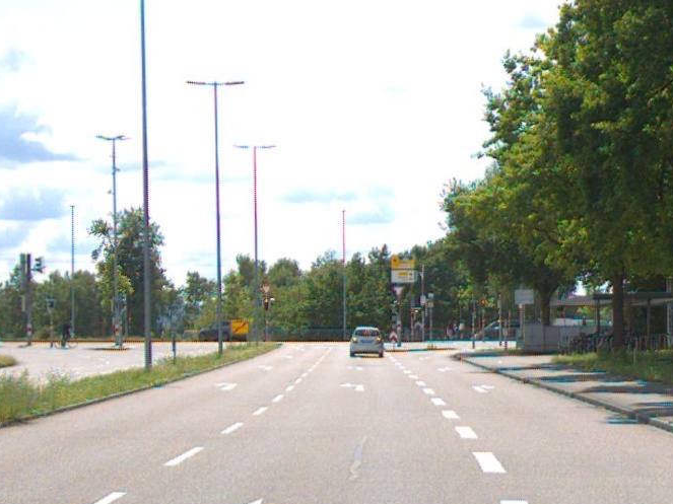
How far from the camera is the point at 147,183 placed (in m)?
51.0

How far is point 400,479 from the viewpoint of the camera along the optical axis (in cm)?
1709

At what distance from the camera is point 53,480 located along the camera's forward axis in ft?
56.4

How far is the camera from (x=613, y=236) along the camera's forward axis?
52807 millimetres

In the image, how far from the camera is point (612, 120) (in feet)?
139

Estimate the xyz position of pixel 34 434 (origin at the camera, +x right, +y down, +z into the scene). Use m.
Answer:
(-4.38, 2.56, 24.87)

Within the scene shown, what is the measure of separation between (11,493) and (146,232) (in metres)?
35.0

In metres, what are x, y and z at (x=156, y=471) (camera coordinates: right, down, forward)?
(-1.92, 2.26, 18.15)

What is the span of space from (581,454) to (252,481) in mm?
5410

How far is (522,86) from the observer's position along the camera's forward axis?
6352 centimetres

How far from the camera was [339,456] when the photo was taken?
1990cm

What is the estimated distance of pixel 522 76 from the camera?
6772 centimetres

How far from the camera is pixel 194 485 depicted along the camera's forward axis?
54.4 ft

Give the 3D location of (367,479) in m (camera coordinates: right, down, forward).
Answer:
(0.32, 2.24, 17.05)

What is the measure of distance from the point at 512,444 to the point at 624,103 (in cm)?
2255
